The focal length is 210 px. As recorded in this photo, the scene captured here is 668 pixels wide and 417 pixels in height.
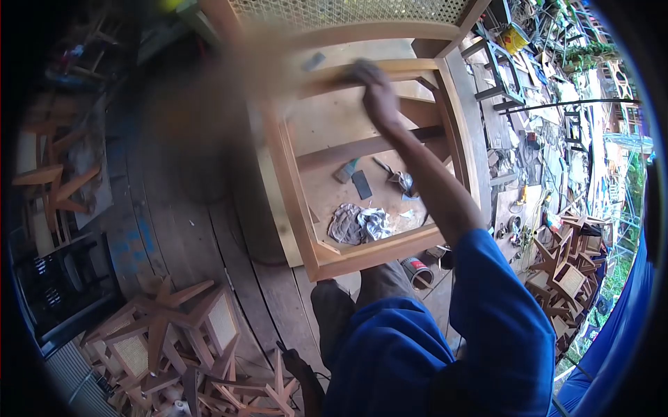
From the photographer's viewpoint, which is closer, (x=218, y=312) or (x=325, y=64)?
(x=325, y=64)

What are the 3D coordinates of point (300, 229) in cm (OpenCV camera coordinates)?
(-7.5, 3.6, 46.6)

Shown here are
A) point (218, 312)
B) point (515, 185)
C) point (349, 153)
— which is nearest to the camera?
point (349, 153)

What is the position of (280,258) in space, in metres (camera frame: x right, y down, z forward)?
(-0.364, 0.301, 1.380)

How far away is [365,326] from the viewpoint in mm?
470

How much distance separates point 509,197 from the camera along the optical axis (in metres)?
1.61

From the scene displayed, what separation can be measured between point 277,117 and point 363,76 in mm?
200

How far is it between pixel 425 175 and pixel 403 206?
62.2 cm

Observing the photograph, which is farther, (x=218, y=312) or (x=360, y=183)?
(x=218, y=312)

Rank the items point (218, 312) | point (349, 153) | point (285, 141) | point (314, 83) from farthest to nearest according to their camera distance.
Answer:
point (218, 312) > point (349, 153) > point (285, 141) > point (314, 83)

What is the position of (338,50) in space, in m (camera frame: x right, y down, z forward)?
(0.019, -0.771, 0.794)

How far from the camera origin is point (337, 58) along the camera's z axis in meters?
0.82

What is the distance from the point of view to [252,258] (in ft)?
4.42

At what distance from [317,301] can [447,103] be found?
0.86m

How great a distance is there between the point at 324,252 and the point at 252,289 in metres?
1.18

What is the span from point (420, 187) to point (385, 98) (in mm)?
187

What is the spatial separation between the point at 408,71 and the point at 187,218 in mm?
1588

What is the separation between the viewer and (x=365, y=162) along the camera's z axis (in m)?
0.90

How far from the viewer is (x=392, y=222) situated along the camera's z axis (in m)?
0.96

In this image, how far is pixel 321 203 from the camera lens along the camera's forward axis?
35.95 inches

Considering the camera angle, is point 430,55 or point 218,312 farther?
point 218,312

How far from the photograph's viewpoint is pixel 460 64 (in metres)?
1.20

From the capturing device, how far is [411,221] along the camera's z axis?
95.7 centimetres
